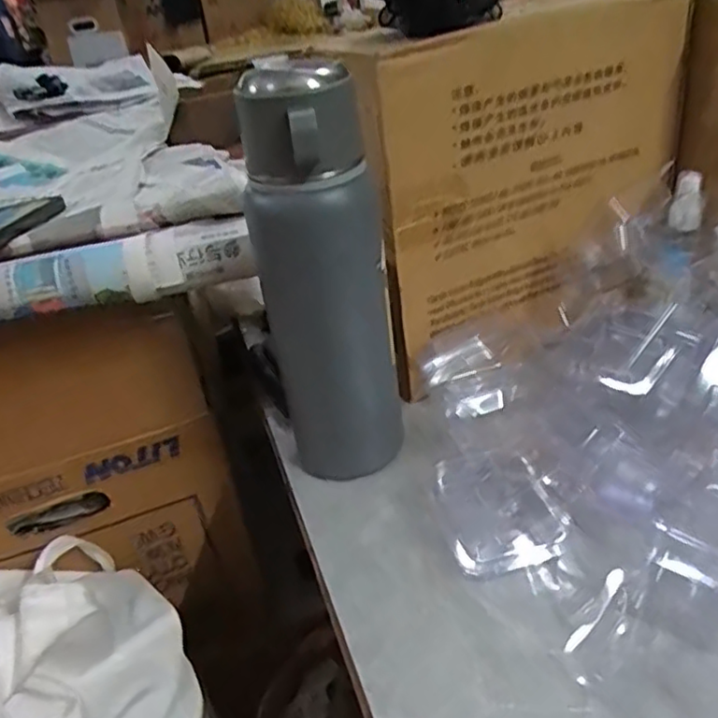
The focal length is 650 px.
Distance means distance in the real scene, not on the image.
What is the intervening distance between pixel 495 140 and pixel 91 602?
43.5 centimetres

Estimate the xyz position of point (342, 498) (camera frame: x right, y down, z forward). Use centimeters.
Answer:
(-1.2, 10.0, 47.0)

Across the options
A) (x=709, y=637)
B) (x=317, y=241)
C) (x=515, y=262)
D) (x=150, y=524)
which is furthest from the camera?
(x=150, y=524)

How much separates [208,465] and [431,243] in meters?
0.30

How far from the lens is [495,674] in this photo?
1.128 ft

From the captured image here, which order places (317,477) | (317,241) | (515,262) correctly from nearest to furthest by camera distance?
(317,241) < (317,477) < (515,262)

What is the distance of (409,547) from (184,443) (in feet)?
0.88

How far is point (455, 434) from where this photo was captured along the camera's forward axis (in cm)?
49.5

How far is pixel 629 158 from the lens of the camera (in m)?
0.54

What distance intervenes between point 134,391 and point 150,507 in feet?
0.37

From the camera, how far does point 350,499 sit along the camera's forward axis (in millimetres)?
468

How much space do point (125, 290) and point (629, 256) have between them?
0.38 meters

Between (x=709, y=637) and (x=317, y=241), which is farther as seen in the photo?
(x=317, y=241)

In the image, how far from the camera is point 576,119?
50.2 centimetres

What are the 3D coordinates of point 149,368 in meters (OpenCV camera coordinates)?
(-0.189, 0.009, 0.589)

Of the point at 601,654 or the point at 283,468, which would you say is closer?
the point at 601,654

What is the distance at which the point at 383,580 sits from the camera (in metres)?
0.40

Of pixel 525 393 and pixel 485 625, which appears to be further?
pixel 525 393

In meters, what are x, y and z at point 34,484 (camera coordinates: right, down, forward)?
(-0.277, 0.107, 0.557)

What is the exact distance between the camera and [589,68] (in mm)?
486

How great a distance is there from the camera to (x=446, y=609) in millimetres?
379

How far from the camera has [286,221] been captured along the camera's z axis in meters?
0.40

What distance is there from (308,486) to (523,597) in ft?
0.57
